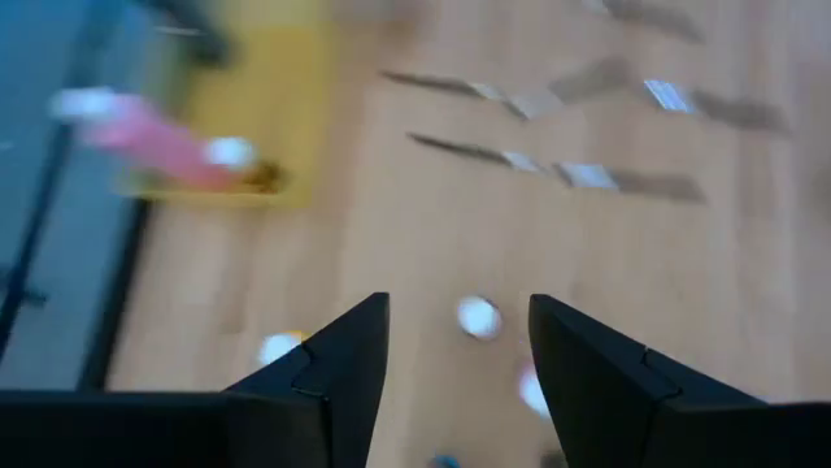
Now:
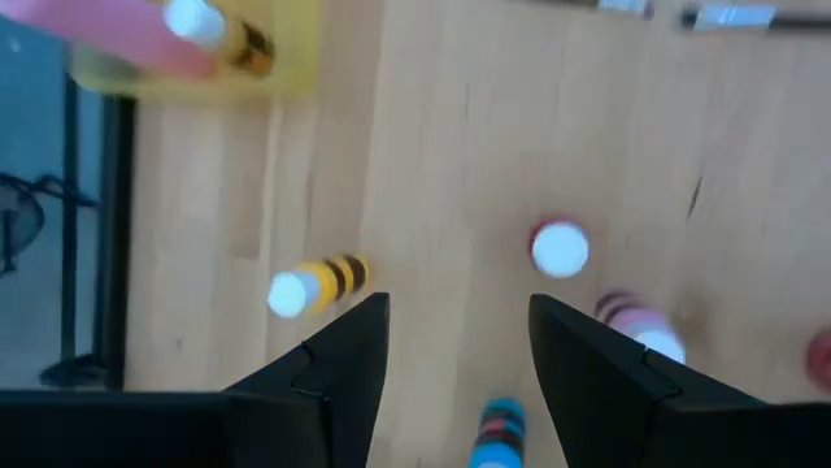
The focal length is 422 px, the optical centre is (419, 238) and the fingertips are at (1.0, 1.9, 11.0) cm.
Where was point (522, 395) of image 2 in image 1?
[460, 452]
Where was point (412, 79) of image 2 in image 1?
[378, 201]
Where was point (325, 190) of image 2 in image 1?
[305, 278]
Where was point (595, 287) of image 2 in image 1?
[512, 353]
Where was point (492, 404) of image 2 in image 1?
[435, 461]
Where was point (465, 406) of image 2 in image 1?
[416, 458]
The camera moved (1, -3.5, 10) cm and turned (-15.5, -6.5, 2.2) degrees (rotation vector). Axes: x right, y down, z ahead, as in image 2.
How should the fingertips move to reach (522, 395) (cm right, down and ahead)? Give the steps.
Match in image 1: (460, 452)
Lens distortion: small
Corrected for the turn = (460, 452) rotated by (15.5, 6.5, -2.2) degrees = (509, 323)
Disparity in y = 323 − 395 = -72 px
Pixels from centre = 323 − 238 = 85 px
Depth = (focal length × move down − pixels from centre × move ahead) ÷ disparity = (422 × (-3.5) − 85 × 10) ÷ (-72) = (-1477 − 850) ÷ (-72) = -2327 ÷ (-72) = 32.3 cm
Right of the camera ≈ 8.0 cm
Down from the camera ≈ 12.2 cm
From the fingertips = (right, down, depth) − fingertips = (8.0, 12.2, 32.3) − (1.0, 1.9, 11.0) = (7.0, 10.3, 21.3) cm
If I closed now, would that point be between the fingertips? no
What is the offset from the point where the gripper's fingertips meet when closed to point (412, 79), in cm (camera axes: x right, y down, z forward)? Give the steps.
Match in image 1: (378, 201)
Lens distortion: small
Corrected for the turn = (378, 201) rotated by (15.5, 6.5, -2.2) degrees = (421, 81)
Disparity in x = 421 − 412 = 9 px, too small to triangulate
Depth ≈ 32.7 cm
Right of the camera = (x − centre x) × depth ÷ focal length = (412 − 419) × 32.7 ÷ 422 = -0.5 cm
Down from the camera = (y − centre y) × depth ÷ focal length = (79 − 238) × 32.7 ÷ 422 = -12.3 cm
From the fingertips = (right, down, depth) − fingertips = (-0.5, -12.3, 32.7) − (1.0, 1.9, 11.0) = (-1.5, -14.2, 21.7) cm
If I closed now, would that point be between the fingertips? no
